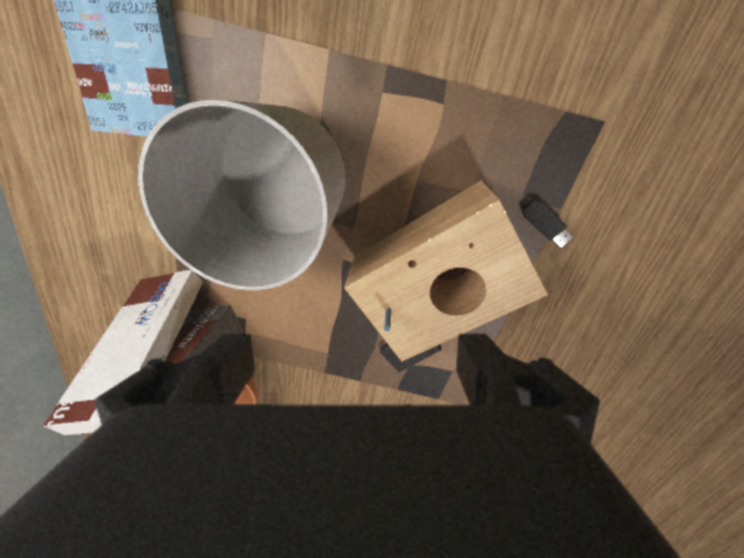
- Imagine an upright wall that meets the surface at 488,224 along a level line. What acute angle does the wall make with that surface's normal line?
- Around 0 degrees.
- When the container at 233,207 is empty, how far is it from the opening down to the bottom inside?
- Around 94 mm.
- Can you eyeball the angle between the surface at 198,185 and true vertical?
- Around 3 degrees.
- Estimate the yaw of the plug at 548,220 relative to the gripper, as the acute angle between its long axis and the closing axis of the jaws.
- Around 40 degrees.
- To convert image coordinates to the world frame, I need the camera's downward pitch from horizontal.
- Around 62 degrees.
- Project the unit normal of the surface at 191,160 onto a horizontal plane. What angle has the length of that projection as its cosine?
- Around 2 degrees.
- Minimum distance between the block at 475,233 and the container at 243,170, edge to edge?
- Around 38 mm.
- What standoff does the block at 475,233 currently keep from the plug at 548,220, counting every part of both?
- Around 16 mm.
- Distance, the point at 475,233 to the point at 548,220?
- Around 86 mm.
